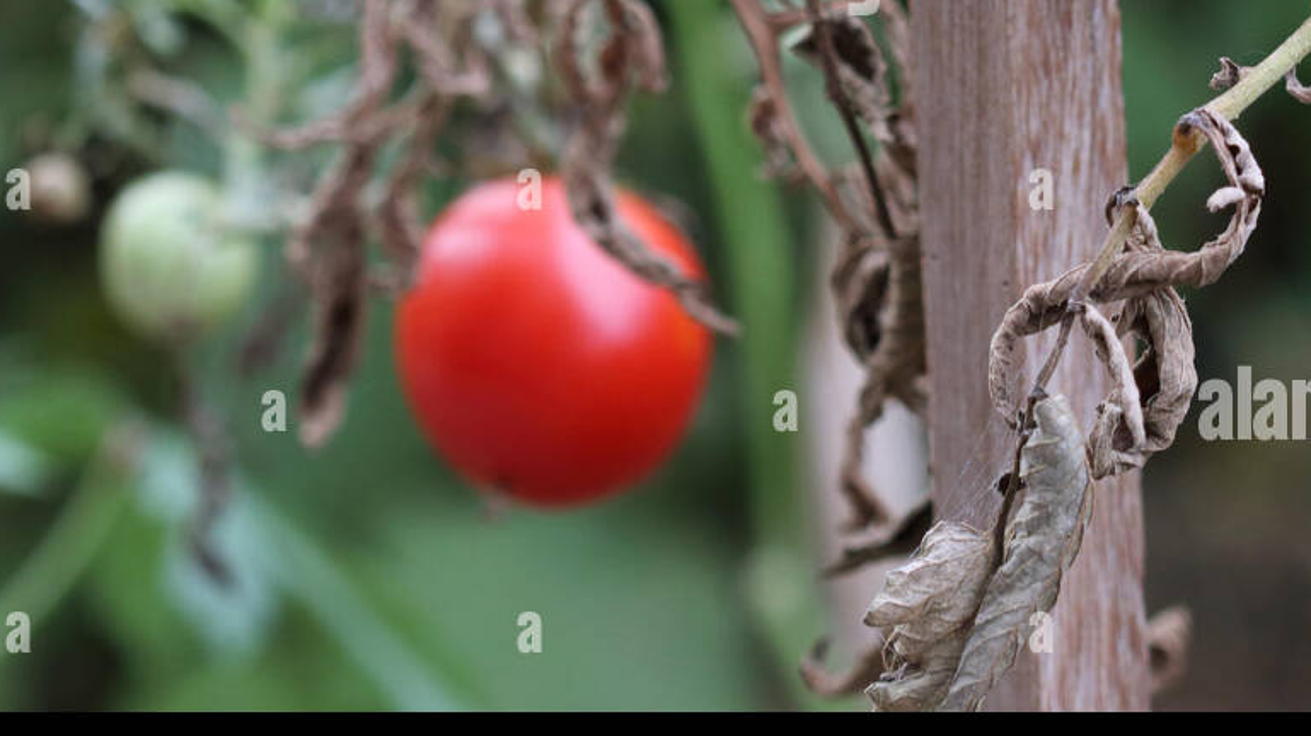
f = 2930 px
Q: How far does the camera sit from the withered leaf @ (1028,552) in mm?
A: 329 mm.
